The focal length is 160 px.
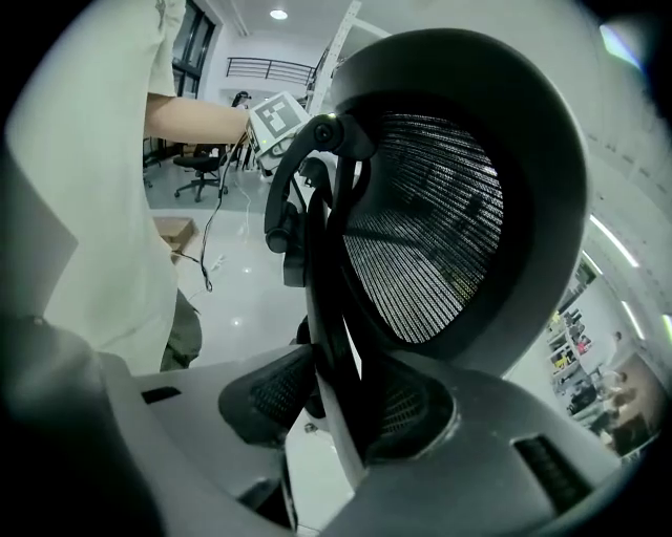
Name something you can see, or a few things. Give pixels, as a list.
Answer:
- mesh [431,231]
- frame bar [331,305]

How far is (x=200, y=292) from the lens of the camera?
1009 mm

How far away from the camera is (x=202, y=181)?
4.814 feet

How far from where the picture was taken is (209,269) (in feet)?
3.79
